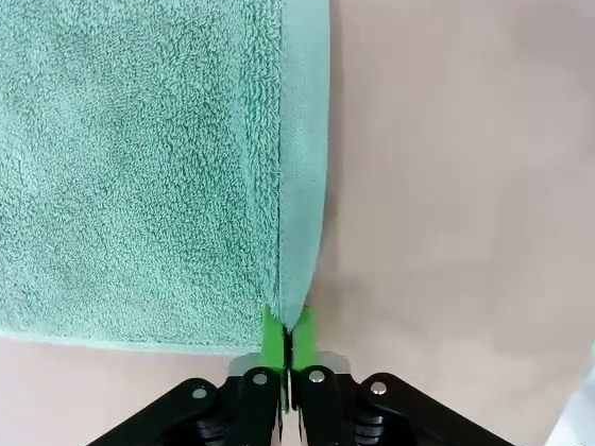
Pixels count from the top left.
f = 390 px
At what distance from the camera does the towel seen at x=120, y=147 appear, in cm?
Its depth is about 13.8cm.

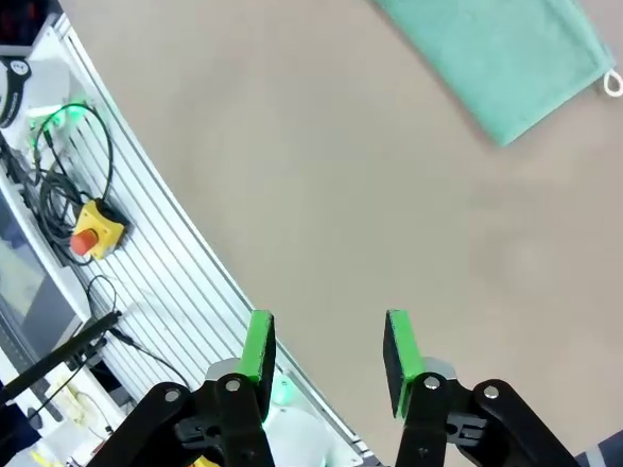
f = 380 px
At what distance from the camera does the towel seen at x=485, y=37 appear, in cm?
Its depth is about 30.5cm.

